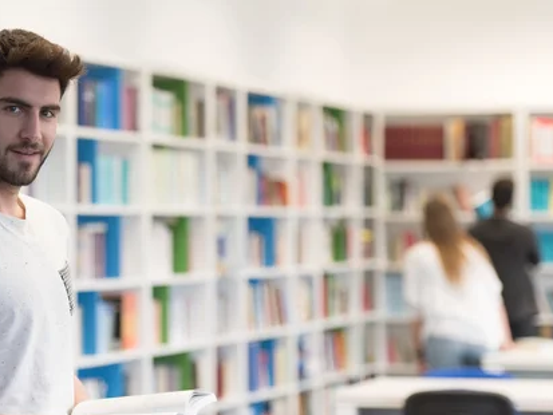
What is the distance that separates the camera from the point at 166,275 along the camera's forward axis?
284 inches

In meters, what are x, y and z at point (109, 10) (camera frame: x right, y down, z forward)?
(-0.97, -1.15, 7.34)

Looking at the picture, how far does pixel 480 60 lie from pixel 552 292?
2007 mm

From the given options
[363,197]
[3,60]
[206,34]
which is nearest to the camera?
[3,60]

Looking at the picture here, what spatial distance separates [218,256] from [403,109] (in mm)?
2773

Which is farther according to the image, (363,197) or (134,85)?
(363,197)

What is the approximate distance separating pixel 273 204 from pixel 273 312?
0.73 m

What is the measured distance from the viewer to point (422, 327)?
784 centimetres

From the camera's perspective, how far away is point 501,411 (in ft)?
17.7

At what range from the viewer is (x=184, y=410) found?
2477 millimetres

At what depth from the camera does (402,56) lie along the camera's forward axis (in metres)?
10.7

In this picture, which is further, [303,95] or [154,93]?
[303,95]

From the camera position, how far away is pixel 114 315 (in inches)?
264

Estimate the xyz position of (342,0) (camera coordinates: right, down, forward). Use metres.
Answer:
(0.54, -1.70, 10.48)

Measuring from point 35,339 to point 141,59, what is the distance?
17.8ft

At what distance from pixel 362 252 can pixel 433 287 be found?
2.55 meters

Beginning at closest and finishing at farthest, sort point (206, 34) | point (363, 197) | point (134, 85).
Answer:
point (134, 85) < point (206, 34) < point (363, 197)

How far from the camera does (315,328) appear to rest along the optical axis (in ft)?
29.8

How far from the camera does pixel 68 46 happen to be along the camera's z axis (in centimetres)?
669

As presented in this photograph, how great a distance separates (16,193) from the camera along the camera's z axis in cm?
247

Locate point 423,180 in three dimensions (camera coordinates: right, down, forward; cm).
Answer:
(120, -22, 1038)

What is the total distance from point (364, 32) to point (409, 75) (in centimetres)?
52

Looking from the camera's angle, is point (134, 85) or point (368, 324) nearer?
point (134, 85)
